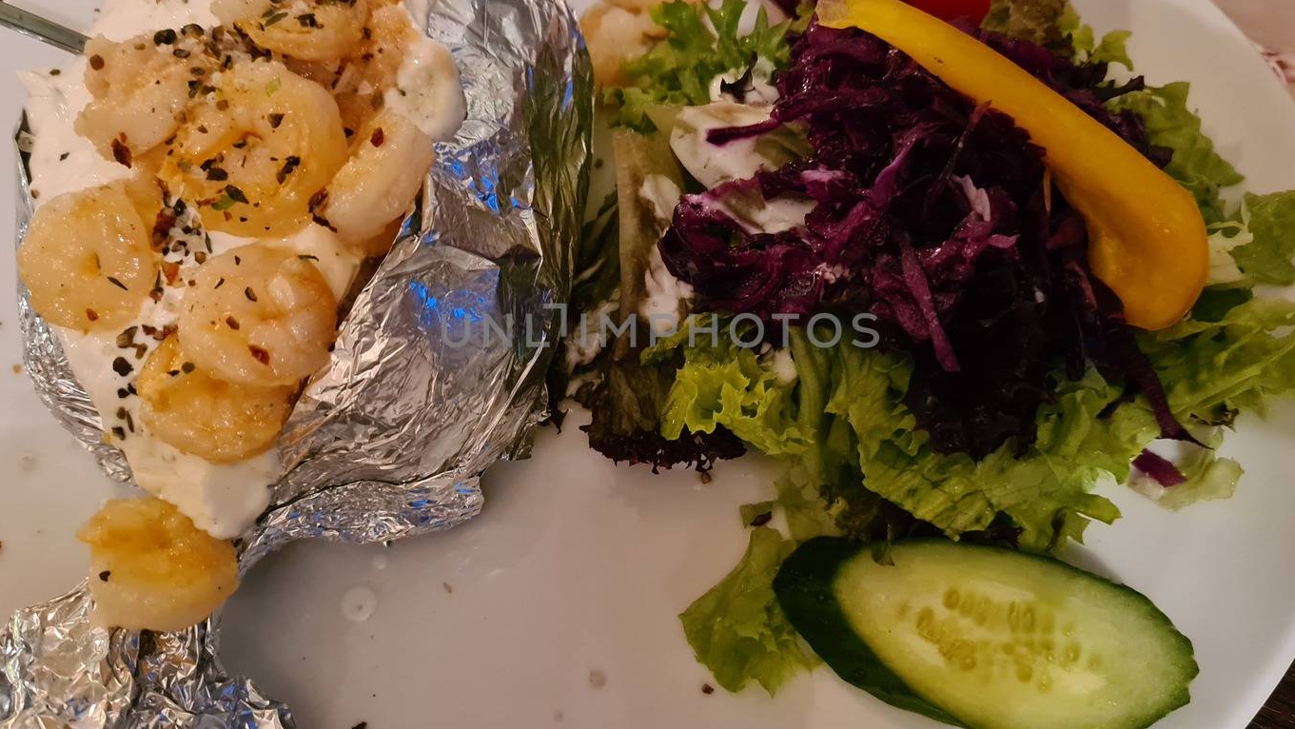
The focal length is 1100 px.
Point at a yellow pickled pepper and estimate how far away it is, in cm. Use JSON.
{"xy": [1074, 157], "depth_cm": 19.5}
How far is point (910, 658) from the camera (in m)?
0.19
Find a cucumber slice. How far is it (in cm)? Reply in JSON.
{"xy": [990, 638], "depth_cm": 19.3}
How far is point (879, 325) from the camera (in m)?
0.21
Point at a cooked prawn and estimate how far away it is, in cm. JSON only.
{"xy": [257, 150], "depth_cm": 17.3}
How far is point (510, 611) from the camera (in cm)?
21.5
